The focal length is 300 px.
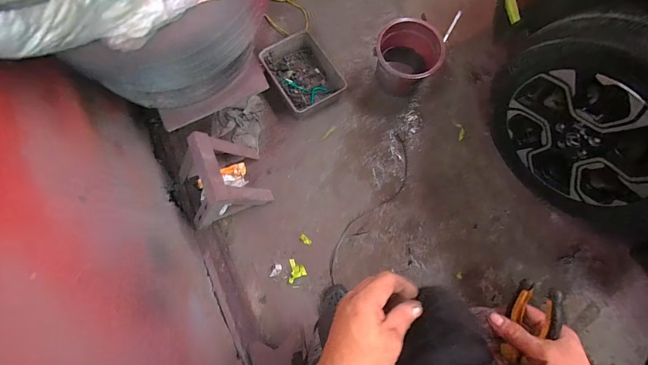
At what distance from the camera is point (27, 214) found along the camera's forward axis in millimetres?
635

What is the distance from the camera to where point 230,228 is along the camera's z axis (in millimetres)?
1320

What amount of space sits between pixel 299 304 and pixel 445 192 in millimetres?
812

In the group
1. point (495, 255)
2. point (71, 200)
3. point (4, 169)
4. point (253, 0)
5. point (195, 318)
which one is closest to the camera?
point (4, 169)

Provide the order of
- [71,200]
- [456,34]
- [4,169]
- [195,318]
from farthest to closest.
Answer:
1. [456,34]
2. [195,318]
3. [71,200]
4. [4,169]

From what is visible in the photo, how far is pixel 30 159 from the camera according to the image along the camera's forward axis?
0.689 m

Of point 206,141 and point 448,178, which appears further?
point 448,178

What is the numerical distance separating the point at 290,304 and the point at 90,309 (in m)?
0.774

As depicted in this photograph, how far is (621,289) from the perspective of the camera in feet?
4.021

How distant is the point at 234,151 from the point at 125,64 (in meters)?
0.529

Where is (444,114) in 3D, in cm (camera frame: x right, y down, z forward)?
(56.2, -31.8, 140.2)

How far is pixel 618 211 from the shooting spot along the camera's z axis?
1.041m

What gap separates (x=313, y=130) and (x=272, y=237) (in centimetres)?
52.9

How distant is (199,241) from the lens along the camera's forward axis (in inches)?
50.12

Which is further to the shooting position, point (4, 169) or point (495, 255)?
point (495, 255)

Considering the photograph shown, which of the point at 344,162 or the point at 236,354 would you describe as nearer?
the point at 236,354

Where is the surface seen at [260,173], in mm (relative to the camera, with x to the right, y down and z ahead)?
(-285, -39, 1347)

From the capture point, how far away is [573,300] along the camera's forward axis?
1219mm

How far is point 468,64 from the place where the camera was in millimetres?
1443

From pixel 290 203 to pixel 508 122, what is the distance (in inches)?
38.51

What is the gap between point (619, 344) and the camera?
3.829 ft

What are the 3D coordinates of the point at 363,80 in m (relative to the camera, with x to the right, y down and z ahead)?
(0.200, -0.514, 1.514)

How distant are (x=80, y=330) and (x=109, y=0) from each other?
649 mm
